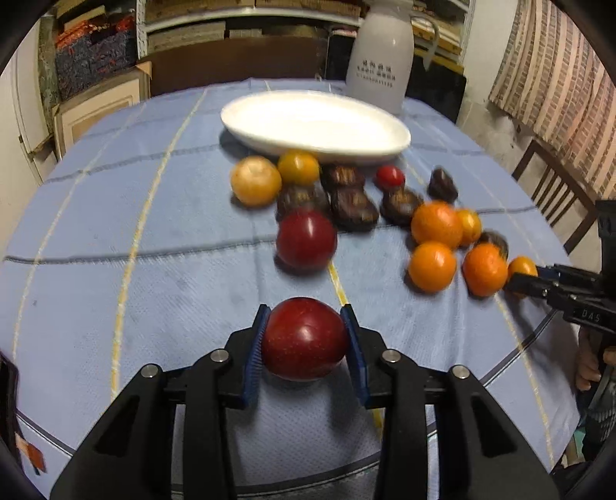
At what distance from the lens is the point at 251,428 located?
98mm

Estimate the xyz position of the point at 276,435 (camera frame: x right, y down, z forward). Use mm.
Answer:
(-15, 95, 97)

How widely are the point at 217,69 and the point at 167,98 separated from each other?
62.5cm

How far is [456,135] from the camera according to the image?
0.41 m

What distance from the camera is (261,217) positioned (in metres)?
0.19

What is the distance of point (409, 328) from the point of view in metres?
0.14

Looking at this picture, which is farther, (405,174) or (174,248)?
(405,174)

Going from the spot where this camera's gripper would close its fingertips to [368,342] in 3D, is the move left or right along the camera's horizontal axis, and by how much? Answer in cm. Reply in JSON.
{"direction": "right", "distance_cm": 2.5}

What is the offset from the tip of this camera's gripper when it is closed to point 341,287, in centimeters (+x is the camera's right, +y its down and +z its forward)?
(2.6, -1.2, 3.0)

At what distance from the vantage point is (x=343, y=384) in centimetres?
11.8

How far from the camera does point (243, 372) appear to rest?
0.07 m

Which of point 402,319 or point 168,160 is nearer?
point 402,319

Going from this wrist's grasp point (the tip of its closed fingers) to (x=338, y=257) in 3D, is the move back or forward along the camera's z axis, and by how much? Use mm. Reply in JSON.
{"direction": "forward", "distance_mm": 45}

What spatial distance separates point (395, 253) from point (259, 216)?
0.384ft

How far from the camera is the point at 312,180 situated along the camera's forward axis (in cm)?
20.0

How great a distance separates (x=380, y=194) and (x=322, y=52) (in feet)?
3.78

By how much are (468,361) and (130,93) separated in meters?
1.37

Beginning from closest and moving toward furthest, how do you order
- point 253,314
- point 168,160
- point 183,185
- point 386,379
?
point 386,379 → point 253,314 → point 183,185 → point 168,160

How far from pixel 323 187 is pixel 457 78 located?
1.61m

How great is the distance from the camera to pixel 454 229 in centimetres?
15.8

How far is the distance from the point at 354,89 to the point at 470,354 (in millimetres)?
511

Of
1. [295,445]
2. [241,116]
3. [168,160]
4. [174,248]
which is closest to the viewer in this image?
[295,445]

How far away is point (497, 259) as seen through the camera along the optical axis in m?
0.14

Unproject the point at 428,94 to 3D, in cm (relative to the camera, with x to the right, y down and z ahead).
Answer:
(77.6, -99.6, 108.8)

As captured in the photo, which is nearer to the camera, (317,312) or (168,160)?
(317,312)

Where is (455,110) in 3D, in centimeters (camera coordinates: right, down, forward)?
(101.2, -96.3, 113.4)

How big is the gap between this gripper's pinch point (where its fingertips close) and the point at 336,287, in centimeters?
3.8
